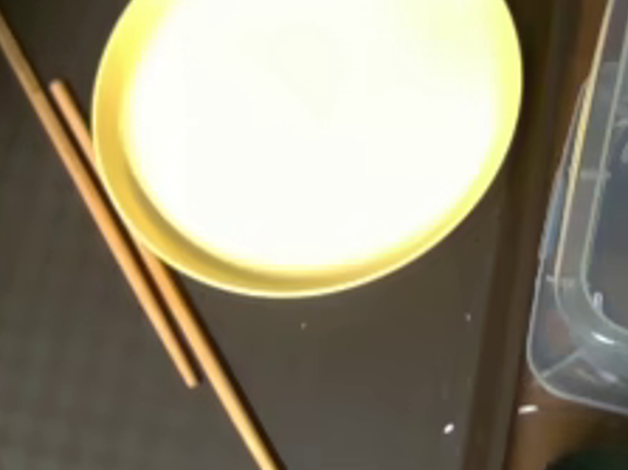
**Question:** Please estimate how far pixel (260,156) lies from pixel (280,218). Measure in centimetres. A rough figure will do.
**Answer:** approx 3 cm

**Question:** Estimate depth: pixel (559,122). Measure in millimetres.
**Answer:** Estimated at 394 mm.

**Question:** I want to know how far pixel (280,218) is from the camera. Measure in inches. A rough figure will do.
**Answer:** I'd estimate 16 in.

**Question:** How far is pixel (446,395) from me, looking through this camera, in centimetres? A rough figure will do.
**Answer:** Maybe 37 cm.

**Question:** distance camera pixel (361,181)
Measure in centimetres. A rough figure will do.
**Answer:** Roughly 40 cm.

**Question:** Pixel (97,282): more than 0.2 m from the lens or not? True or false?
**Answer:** true

